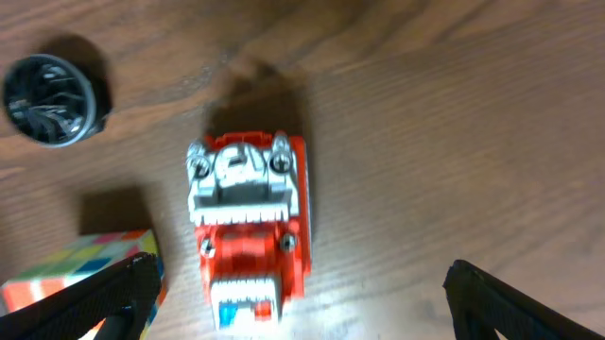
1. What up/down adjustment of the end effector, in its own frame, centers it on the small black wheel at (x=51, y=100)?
34 mm up.
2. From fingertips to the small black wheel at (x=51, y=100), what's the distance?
179 mm.
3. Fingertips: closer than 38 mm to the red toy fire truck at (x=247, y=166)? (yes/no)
No.
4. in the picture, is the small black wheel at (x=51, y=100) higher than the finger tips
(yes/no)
Yes.
